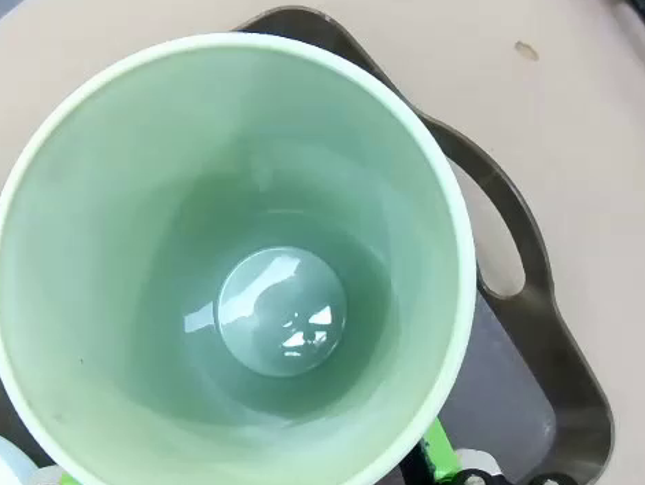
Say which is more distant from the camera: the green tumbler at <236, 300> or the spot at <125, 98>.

The green tumbler at <236, 300>

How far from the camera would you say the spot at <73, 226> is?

0.097 m

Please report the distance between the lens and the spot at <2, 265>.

0.079 m

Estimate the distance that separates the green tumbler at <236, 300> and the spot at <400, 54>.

0.167 m

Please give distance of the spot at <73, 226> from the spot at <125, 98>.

0.030 m

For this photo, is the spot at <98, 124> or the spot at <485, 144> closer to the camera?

The spot at <98, 124>

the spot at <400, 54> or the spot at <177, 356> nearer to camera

The spot at <177, 356>

